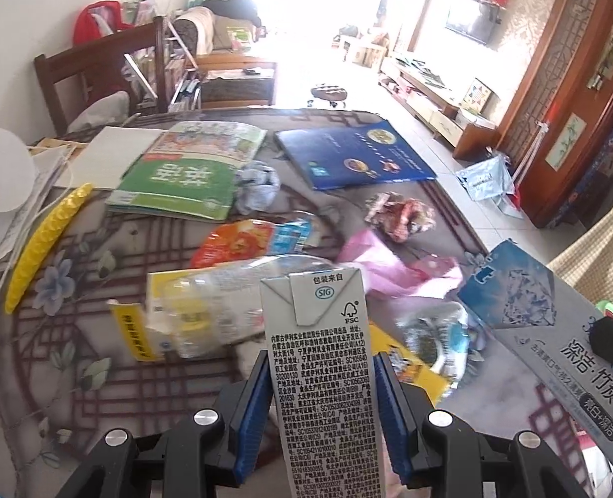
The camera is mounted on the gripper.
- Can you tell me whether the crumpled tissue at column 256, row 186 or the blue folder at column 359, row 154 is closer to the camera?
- The crumpled tissue
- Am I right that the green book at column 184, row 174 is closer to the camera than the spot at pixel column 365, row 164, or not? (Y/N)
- Y
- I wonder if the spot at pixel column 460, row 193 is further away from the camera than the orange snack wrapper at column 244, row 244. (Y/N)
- Y
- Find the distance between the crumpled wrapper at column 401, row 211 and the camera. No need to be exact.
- 37 centimeters
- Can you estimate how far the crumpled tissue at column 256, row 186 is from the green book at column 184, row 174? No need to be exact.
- 13 centimeters
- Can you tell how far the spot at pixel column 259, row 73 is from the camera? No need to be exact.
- 190 centimeters
